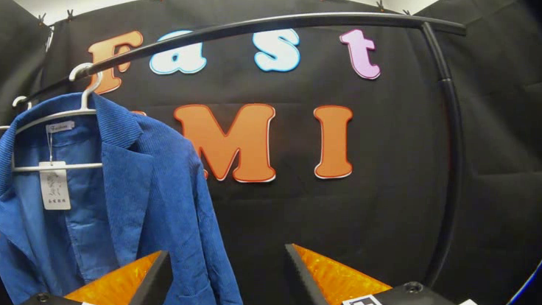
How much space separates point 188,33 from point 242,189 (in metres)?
0.692

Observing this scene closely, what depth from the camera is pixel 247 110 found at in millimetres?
887

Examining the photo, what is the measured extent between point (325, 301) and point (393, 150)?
42.21 inches

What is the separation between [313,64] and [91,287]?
1076mm

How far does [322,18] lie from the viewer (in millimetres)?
240

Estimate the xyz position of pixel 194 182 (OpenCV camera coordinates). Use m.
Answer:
(-0.142, 0.064, 0.419)

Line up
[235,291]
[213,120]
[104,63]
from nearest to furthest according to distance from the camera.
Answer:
[104,63], [235,291], [213,120]

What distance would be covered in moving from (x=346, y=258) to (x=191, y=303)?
0.761 m

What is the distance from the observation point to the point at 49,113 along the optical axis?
27.6 cm

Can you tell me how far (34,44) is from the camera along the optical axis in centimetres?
52.3

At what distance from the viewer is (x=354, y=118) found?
978mm

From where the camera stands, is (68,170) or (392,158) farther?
(392,158)

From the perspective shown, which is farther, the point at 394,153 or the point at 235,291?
the point at 394,153

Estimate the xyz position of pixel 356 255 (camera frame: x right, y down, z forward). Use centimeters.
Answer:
(41.3, 51.5, 93.2)

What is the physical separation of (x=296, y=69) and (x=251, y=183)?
1.856ft

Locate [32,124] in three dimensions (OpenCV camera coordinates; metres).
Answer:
(-0.422, -0.060, 0.257)

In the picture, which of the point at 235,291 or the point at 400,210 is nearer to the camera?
the point at 235,291

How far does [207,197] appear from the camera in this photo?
0.429m

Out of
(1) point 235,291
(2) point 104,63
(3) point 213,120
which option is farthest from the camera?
(3) point 213,120

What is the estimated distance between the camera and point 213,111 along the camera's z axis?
0.863 metres

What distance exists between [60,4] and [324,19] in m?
1.541

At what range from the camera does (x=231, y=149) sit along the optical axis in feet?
2.831

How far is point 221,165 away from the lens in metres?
0.853
